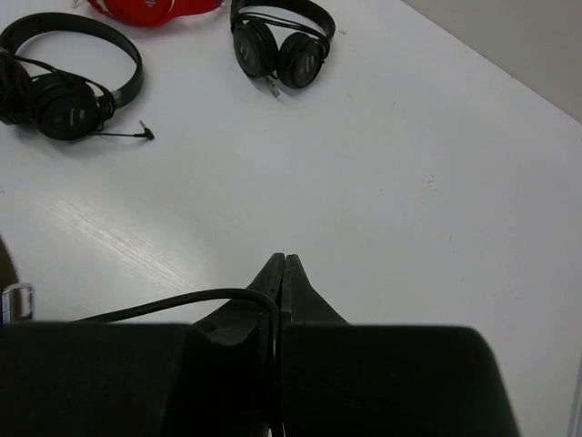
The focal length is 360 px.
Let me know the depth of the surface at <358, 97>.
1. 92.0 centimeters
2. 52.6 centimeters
2.
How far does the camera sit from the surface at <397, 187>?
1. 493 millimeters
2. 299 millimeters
1.
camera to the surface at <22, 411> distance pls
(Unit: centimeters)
2.9 centimeters
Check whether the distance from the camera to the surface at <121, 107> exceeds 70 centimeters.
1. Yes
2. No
2.
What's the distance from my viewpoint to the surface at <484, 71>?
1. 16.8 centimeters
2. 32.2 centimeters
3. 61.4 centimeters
3.
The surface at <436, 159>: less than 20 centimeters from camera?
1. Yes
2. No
2.
